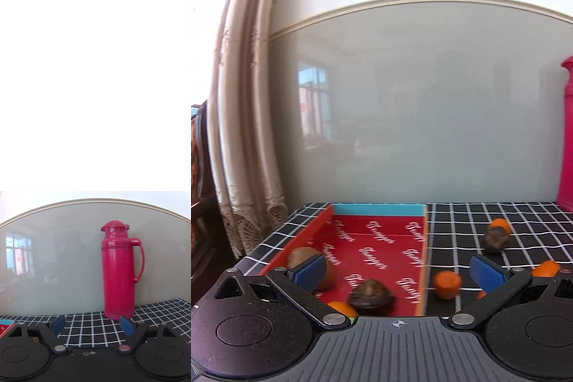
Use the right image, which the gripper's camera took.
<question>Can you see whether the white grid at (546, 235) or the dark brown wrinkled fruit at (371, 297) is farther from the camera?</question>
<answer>The white grid</answer>
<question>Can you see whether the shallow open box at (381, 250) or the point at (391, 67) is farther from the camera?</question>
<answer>The point at (391, 67)</answer>
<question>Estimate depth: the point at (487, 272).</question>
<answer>About 10.4 centimeters</answer>
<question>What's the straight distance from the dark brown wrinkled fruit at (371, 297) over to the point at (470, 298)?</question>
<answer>About 11.4 centimeters</answer>
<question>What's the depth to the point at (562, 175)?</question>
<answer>About 40.0 centimeters</answer>
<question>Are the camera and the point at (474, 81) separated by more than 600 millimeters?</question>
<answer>No</answer>
